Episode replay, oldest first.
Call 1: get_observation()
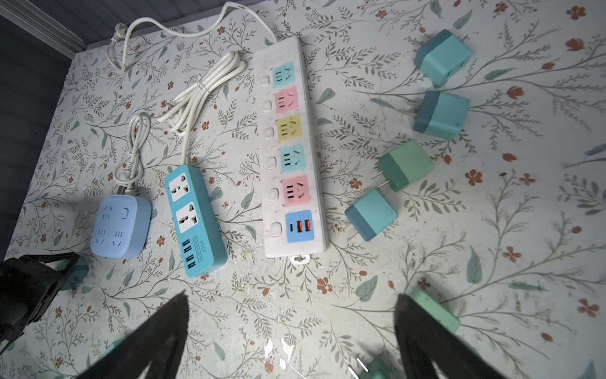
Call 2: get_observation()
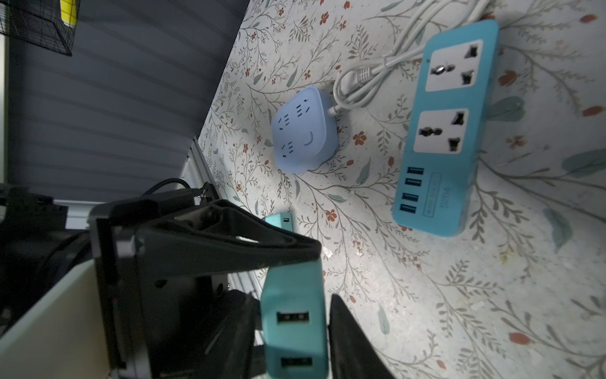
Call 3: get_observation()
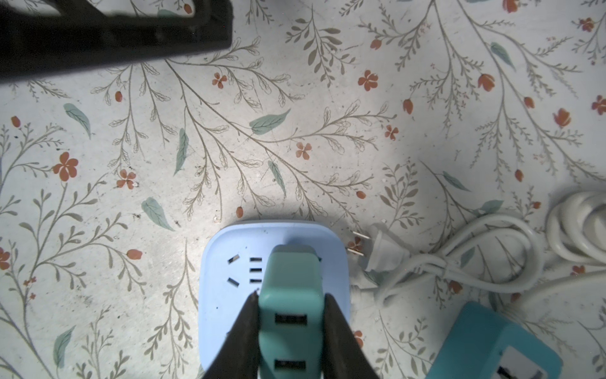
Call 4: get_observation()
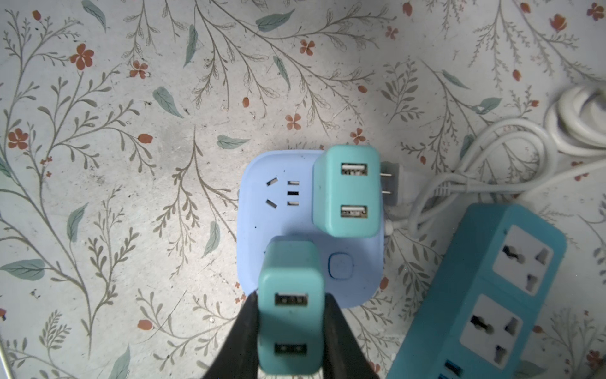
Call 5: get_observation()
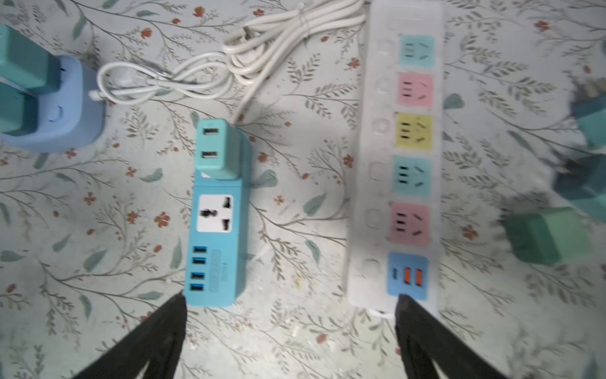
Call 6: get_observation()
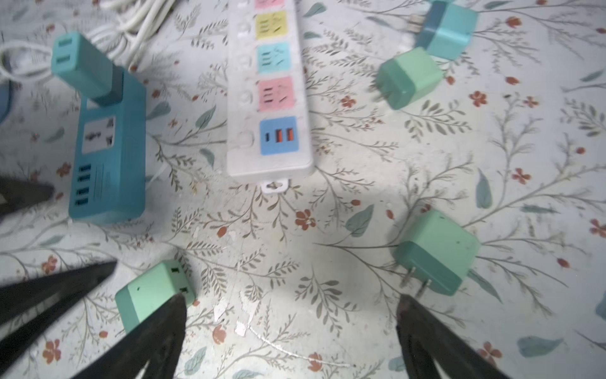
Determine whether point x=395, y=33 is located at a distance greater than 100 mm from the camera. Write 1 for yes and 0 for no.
1
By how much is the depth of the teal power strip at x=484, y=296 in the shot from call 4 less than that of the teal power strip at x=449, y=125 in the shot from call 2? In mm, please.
29 mm
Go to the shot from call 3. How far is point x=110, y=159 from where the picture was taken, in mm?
Approximately 166 mm
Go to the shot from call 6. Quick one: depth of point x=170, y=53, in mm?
Approximately 275 mm
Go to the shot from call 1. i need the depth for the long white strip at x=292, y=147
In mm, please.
Approximately 285 mm
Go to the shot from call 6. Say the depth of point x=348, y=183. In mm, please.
Approximately 204 mm
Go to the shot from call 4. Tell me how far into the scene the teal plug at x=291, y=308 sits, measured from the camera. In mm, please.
Approximately 80 mm
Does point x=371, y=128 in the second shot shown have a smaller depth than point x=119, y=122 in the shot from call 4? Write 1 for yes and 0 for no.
0
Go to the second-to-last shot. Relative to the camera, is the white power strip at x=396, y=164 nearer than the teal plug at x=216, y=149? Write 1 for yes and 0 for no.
0
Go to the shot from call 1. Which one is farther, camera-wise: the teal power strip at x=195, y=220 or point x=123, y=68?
Point x=123, y=68
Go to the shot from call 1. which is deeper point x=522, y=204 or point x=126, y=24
Point x=126, y=24
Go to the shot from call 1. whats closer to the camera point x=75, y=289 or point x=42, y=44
Point x=75, y=289
